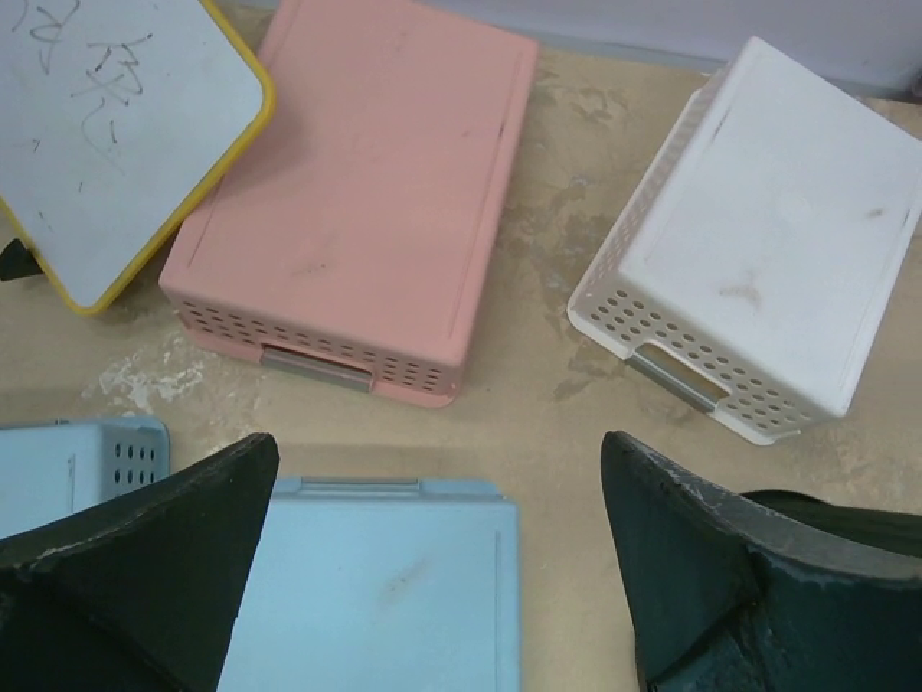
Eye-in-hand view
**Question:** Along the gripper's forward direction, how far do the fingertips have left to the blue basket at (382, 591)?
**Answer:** Along the tool axis, the blue basket at (382, 591) sits beyond the tool tip by 29 mm.

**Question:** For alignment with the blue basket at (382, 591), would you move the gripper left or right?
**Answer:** In the photo, the blue basket at (382, 591) is found to the left of the gripper.

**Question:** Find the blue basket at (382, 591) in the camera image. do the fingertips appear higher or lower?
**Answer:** The fingertips are higher in the camera image.

